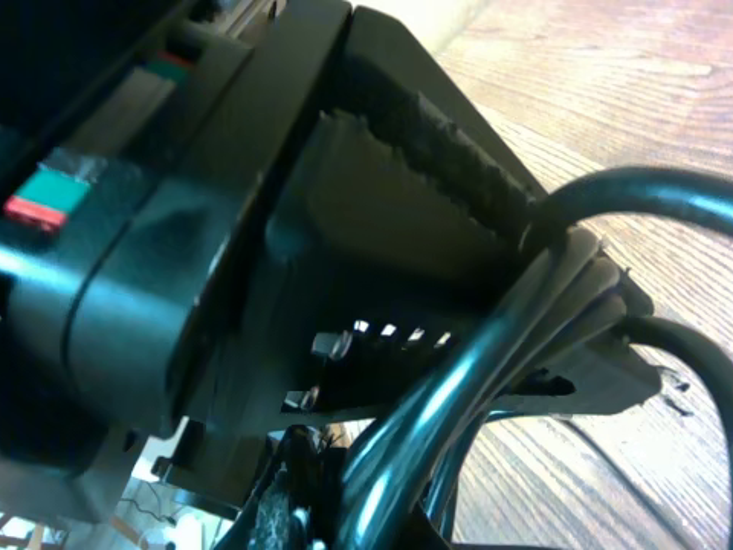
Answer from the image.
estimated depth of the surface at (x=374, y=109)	75mm
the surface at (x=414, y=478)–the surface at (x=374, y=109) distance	52mm
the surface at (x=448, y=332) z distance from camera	70mm
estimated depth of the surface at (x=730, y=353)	309mm
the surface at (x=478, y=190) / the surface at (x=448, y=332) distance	25mm
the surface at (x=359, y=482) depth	69mm
